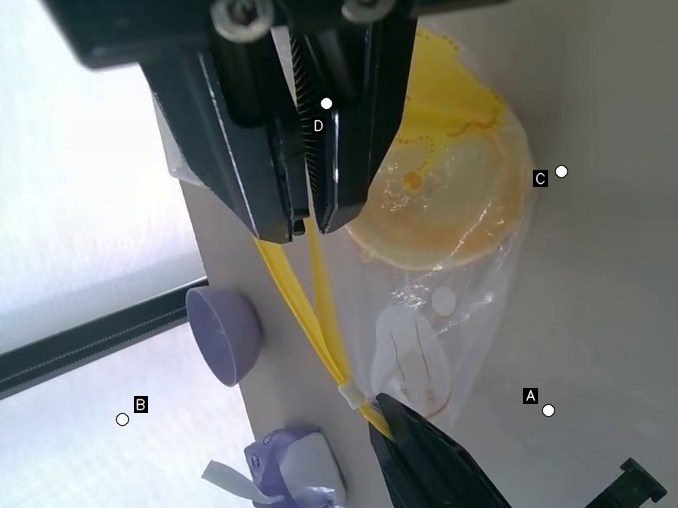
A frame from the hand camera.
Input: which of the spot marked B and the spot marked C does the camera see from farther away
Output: The spot marked B
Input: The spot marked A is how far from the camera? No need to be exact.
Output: ~22 cm
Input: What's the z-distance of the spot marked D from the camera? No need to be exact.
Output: ~6 cm
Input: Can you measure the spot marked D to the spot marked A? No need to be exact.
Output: ~22 cm
